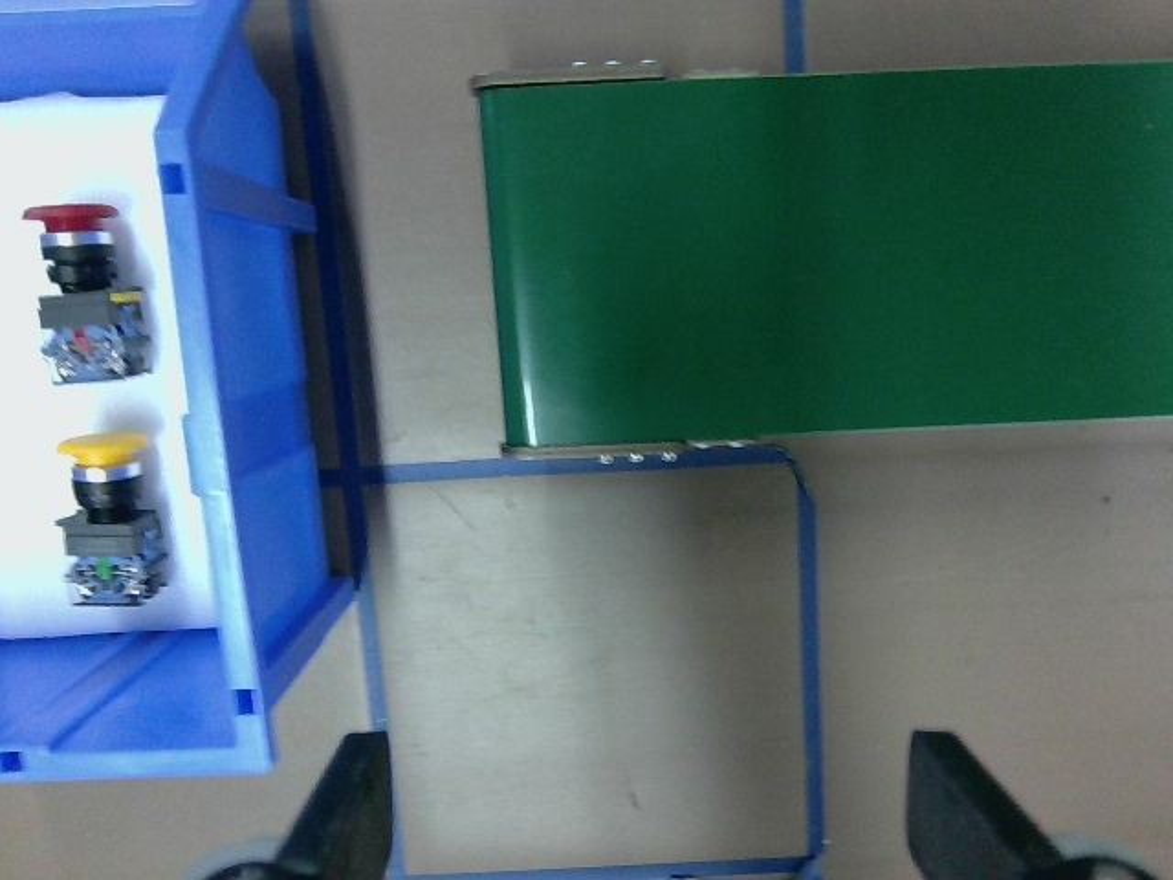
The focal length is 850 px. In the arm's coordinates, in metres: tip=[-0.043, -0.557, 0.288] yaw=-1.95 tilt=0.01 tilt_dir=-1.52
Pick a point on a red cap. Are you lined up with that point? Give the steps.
Red cap: pixel (63, 219)
Going straight down, the gripper lands at: (614, 491)
Offset right in the image ≈ -0.239 m
Offset up in the image ≈ 0.135 m
Image right, in the arm's axes = (cos(yaw), sin(yaw)) = (cos(-1.95), sin(-1.95)) = (-0.370, -0.929)
Image up, in the arm's axes = (-sin(yaw), cos(yaw)) = (0.929, -0.370)
Move = offset right · image right + offset up · image up = -0.239 · (-0.370, -0.929) + 0.135 · (0.929, -0.370) = (0.214, 0.172) m
New position = tip + move = (-0.043, -0.557) + (0.214, 0.172) = (0.171, -0.385) m
Distance to move = √(0.214² + 0.172²) = 0.275 m
Lined up (within 0.02 m)? 0.275 ≥ 0.02, so no
